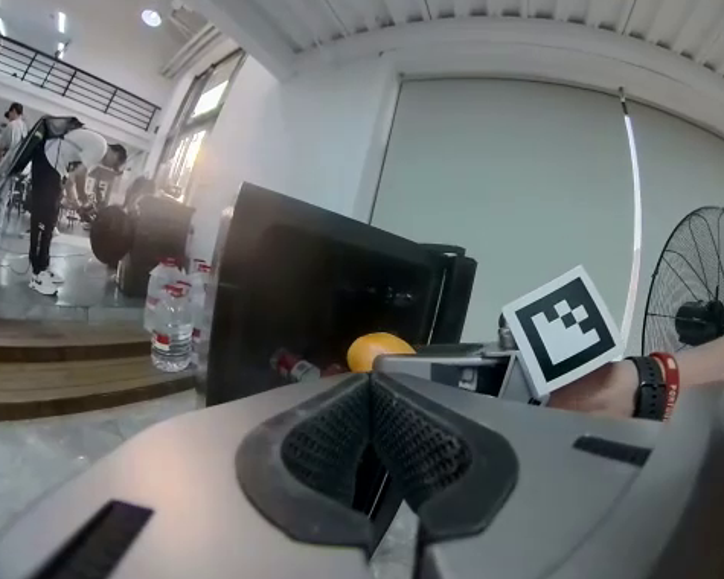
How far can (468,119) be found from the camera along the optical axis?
4.335 feet

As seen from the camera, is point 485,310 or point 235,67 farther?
point 235,67

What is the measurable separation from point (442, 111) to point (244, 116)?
7.326 ft

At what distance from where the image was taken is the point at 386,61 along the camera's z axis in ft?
4.404

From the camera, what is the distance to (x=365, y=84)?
1420mm

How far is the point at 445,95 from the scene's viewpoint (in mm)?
1377

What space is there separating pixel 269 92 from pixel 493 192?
2.546 meters

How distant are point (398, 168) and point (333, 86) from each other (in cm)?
101.3

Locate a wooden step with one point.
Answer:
[66, 369]

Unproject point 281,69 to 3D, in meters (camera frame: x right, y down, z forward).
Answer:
(-0.850, -2.209, 1.657)

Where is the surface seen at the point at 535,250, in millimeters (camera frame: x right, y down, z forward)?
(1074, -213, 1210)

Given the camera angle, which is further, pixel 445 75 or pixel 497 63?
pixel 445 75

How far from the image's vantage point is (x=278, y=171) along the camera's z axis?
5.850 feet

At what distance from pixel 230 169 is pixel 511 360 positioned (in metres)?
2.836

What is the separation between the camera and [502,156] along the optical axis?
1.251 meters

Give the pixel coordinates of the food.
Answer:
[380, 351]

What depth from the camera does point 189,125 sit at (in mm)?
3540

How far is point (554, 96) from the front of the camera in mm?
1027

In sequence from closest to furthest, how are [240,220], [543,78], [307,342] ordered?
1. [240,220]
2. [307,342]
3. [543,78]
